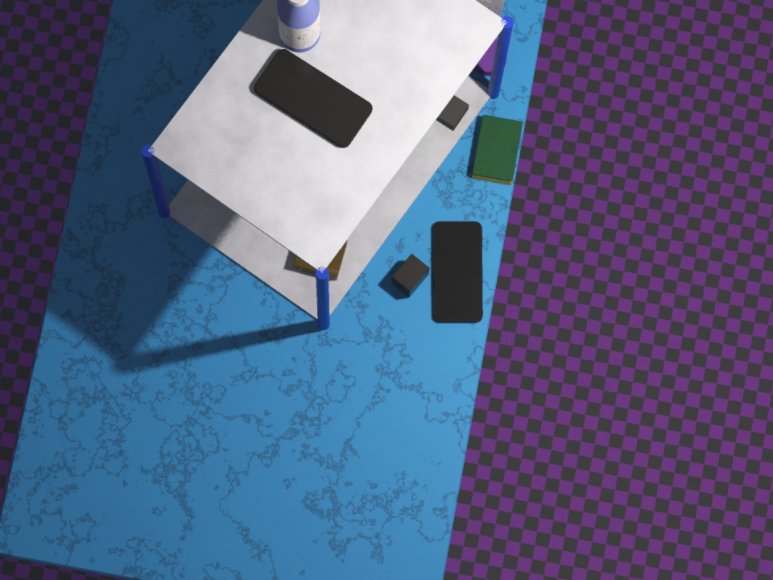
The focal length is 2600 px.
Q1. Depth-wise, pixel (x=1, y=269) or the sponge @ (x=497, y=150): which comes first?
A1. sponge @ (x=497, y=150)

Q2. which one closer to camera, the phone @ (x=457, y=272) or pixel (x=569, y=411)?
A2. phone @ (x=457, y=272)

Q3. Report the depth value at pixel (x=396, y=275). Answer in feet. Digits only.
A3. 11.9

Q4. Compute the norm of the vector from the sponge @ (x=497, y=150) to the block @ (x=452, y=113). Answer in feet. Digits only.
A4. 0.3

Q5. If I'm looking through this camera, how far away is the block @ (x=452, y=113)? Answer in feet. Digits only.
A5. 12.1

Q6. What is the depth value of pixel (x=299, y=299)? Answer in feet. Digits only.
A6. 12.0

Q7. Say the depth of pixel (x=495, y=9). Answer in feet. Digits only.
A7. 12.0

